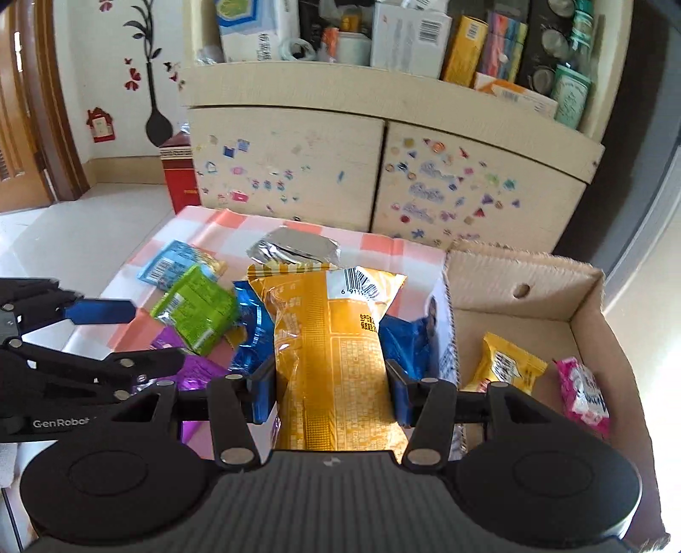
how far is it the cardboard box located at (596, 323) to the big yellow chip bag located at (336, 353)
I need it in centimeters. No need to be exact. Digits only.
Answer:
31
How much more distant from the viewpoint is the cardboard box located at (596, 323) than point (250, 409) in centimeters? No need to be exact. Digits only.
Answer:
16
How far away from the viewer does the big yellow chip bag located at (336, 353) sit in centimeters? No need to be exact. Digits only.
Answer:
11
please estimate depth for the small yellow packet located at (508, 368)
I need it in centimeters. No need to be exact. Digits only.
Answer:
24
How much distance separates the camera from point (588, 335) in centimeters? No need to be exact. Digits only.
Answer:
26
